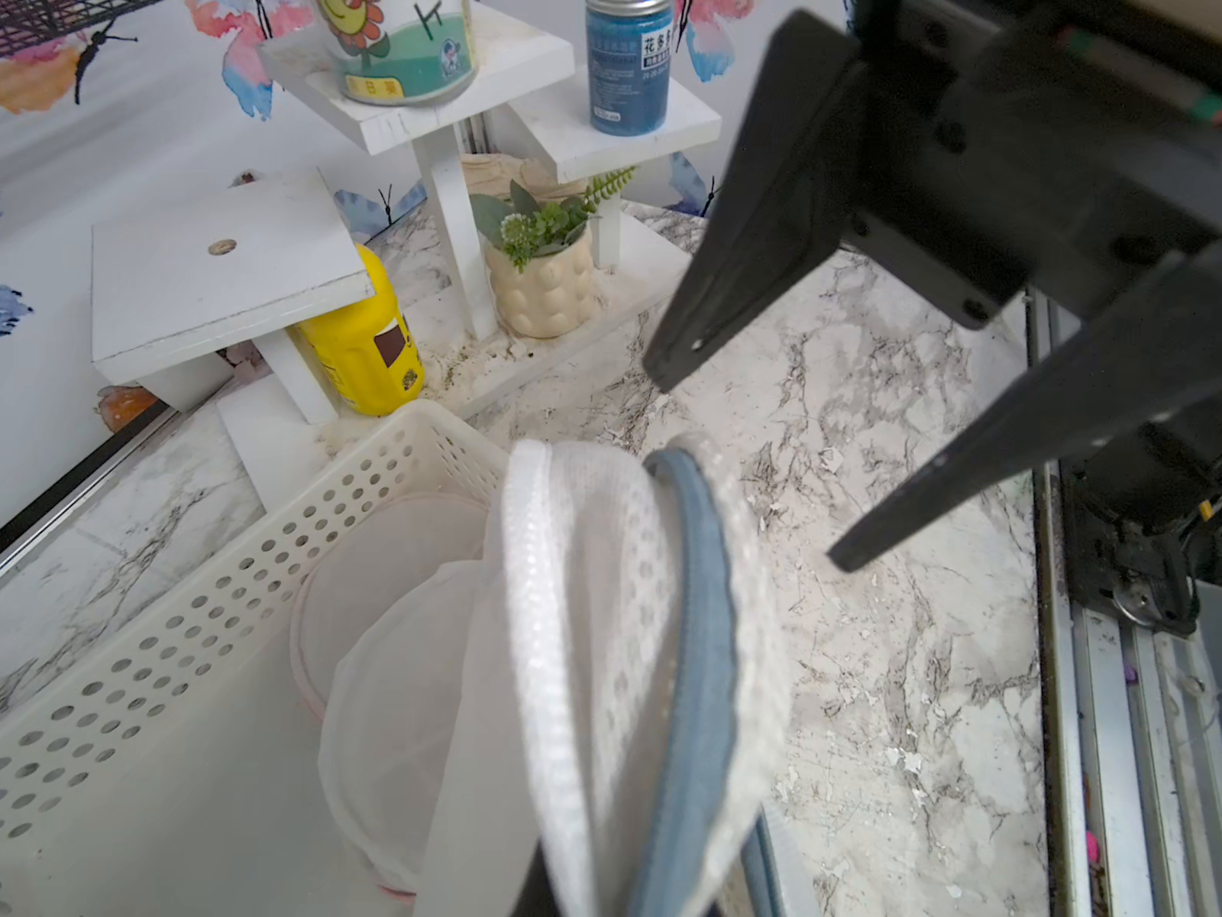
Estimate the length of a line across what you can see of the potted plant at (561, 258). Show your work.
Actual size ≈ 11.6 cm
Edge pixels: (554, 201), (570, 330)
Apparent size = sqrt((570 - 554)^2 + (330 - 201)^2) = 130 px
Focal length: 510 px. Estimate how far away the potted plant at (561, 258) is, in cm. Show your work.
Distance from the camera = focal length * actual size / apparent size = 510 * 11.6 / 130 = 45.5 cm
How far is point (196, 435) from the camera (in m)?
0.451
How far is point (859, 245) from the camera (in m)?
0.142
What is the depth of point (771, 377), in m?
0.490
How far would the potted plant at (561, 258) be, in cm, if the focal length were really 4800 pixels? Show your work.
Distance from the camera = focal length * actual size / apparent size = 4800 * 11.6 / 130 = 428.3 cm
